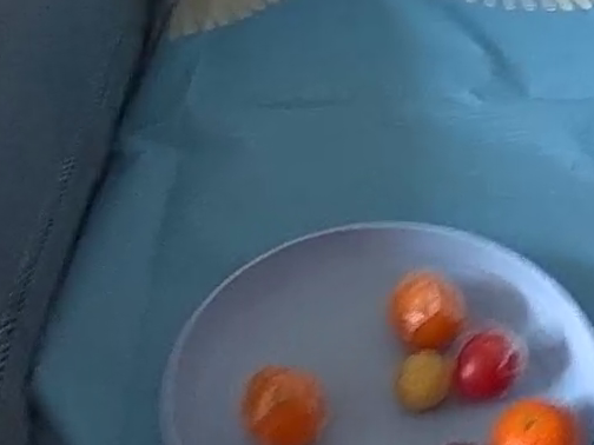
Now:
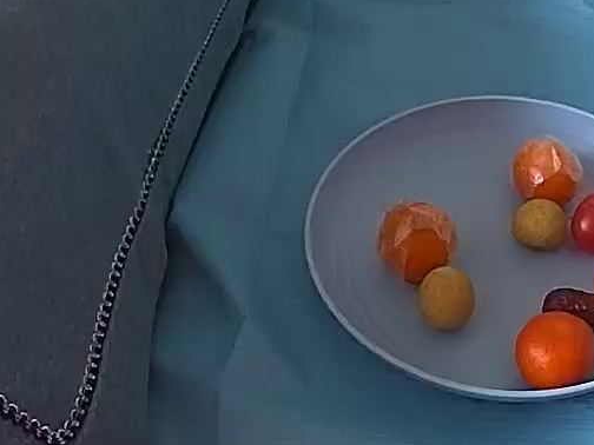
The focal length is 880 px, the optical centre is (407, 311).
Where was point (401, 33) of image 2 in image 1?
[274, 145]
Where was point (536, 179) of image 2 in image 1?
[414, 323]
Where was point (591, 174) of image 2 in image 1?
[475, 311]
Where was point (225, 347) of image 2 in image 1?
out of view
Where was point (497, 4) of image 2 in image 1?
[378, 101]
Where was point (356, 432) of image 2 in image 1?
out of view
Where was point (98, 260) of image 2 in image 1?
out of view
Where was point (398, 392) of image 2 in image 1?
out of view
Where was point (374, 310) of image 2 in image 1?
out of view
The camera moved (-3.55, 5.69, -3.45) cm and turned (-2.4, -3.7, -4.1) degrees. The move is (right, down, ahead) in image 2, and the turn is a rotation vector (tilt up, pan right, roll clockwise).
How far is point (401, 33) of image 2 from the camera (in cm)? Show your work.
Match in image 1: (274, 145)
Lens distortion: too large to triangulate
Estimated depth ≈ 57.0 cm
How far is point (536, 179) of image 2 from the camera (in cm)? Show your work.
Match in image 1: (414, 323)
Lens distortion: small
Without the rotation = (414, 323) rotated by (2.4, 3.7, 4.1) degrees = (471, 289)
Parallax in y = 289 - 179 = 110 px
Pixels from centre = 289 - 311 = -22 px
Depth = (focal length · move down - pixels from centre · move ahead) / parallax = (880 · 5.69 - (-22) · (-3.45)) / 110 = (5007.2 - 75.9) / 110 = 4931.3 / 110 = 44.8 cm
